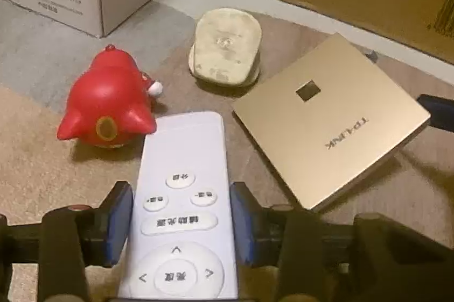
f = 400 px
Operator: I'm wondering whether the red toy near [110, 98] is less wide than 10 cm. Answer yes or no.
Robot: Yes
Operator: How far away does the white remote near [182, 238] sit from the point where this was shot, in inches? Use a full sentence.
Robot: The white remote near [182, 238] lies at roughly 4.9 in from the camera.
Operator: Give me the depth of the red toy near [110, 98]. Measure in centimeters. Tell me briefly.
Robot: The depth of the red toy near [110, 98] is 20.1 cm.
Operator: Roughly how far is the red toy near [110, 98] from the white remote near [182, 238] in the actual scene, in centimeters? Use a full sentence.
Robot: As the crow flies, the red toy near [110, 98] to the white remote near [182, 238] is 9.6 cm.
